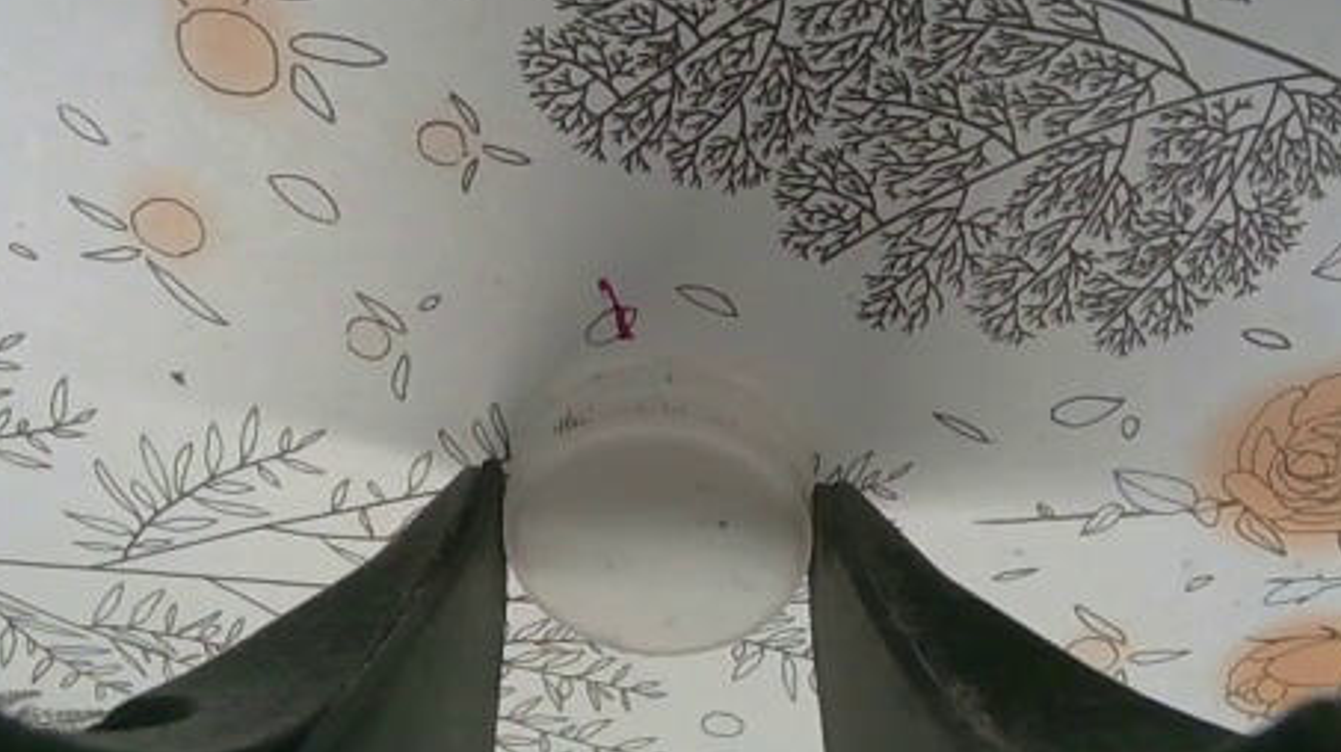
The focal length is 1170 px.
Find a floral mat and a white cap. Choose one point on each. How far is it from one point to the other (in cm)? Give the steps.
Floral mat: at (1058, 179), depth: about 12.9 cm
White cap: at (649, 478), depth: about 13.1 cm
Gap across the image: about 5.6 cm
Depth gap = 13.1 - 12.9 = 0.2 cm
Straight-line distance = sqrt(gap across the image^2 + depth gap^2) = sqrt(5.6^2 + 0.2^2) = 5.6 cm
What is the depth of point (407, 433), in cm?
15.2
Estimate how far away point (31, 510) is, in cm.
16.3
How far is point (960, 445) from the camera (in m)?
0.149
